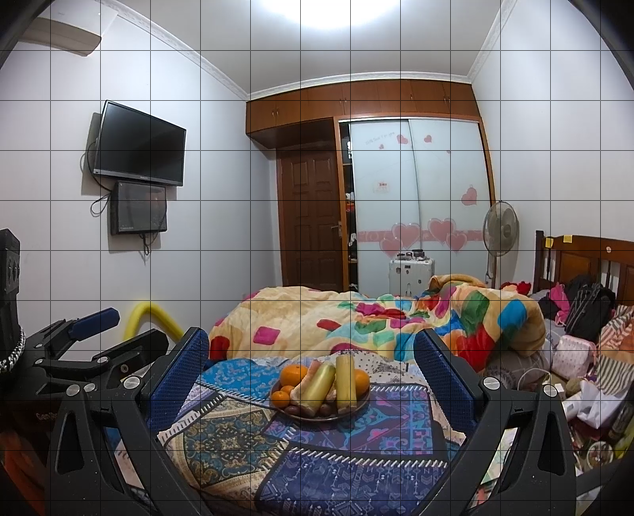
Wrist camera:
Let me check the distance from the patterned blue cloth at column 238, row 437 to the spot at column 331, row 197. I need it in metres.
2.79 meters
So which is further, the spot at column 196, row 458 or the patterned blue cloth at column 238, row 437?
the patterned blue cloth at column 238, row 437
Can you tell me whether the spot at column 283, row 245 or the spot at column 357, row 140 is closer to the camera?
the spot at column 357, row 140
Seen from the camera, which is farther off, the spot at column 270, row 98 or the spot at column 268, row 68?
the spot at column 270, row 98
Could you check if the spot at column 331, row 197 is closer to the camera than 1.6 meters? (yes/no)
no
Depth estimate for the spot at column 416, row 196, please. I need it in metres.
2.08 meters
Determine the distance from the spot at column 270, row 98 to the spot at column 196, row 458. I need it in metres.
2.98 meters
